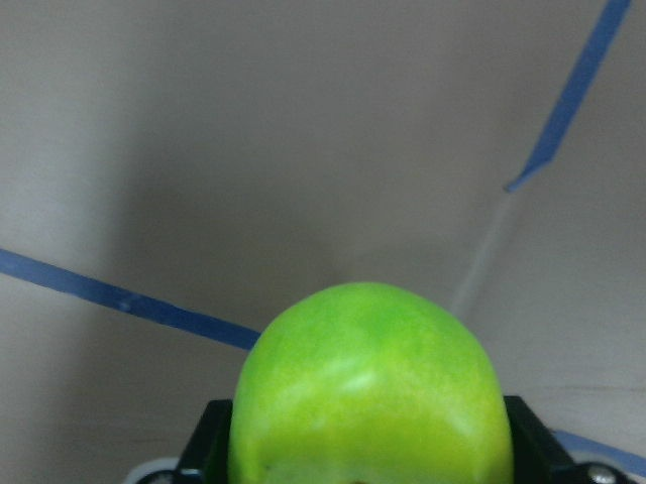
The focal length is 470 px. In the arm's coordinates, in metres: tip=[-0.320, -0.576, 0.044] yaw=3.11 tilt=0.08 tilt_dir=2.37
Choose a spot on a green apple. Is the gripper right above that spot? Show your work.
Green apple: pixel (366, 387)
Spot straight below the gripper: (362, 411)
Gap right in the image ≈ -0.002 m
Gap up in the image ≈ 0.022 m
Image right, in the arm's axes = (cos(yaw), sin(yaw)) = (cos(3.11), sin(3.11)) = (-1.000, 0.032)
Image up, in the arm's axes = (-sin(yaw), cos(yaw)) = (-0.032, -1.000)
Move = gap right × image right + gap up × image up = -0.002 × (-1.000, 0.032) + 0.022 × (-0.032, -1.000) = (0.001, -0.022) m
Target = tip + move = (-0.320, -0.576) + (0.001, -0.022) = (-0.319, -0.598) m
Length of the move = √(0.001² + (-0.022)²) = 0.022 m
Lined up (within 0.02 m)? 0.022 ≥ 0.02, so no
